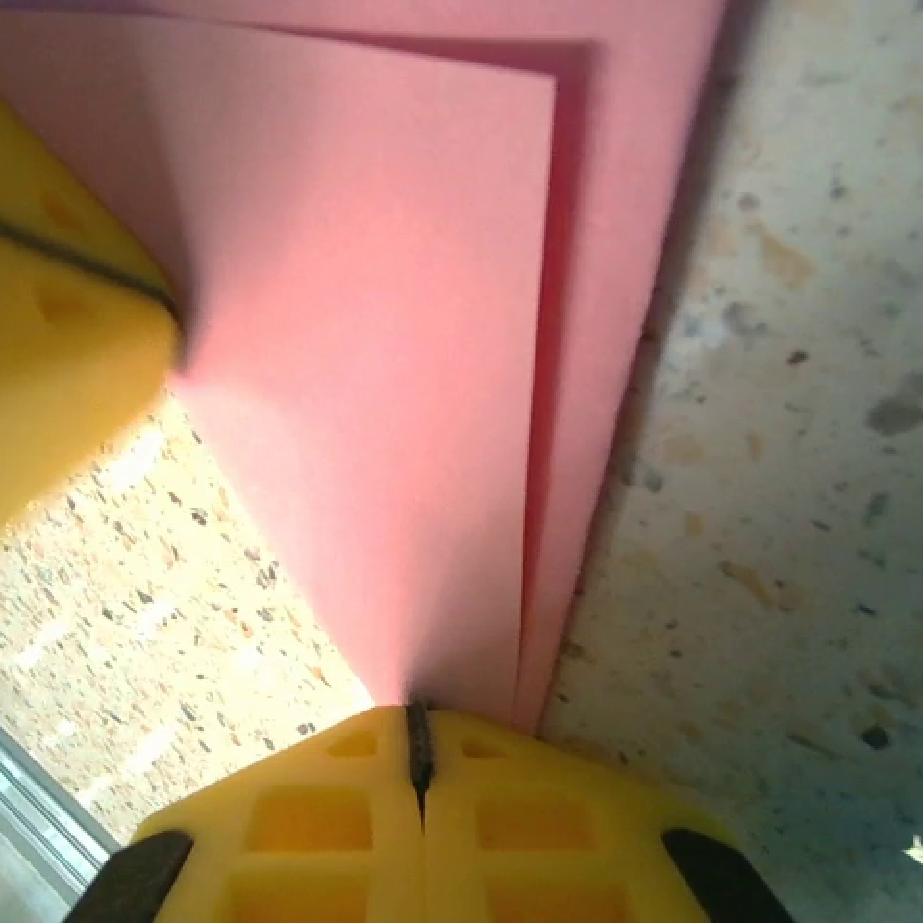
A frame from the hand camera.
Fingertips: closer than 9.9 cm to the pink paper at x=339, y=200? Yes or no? yes
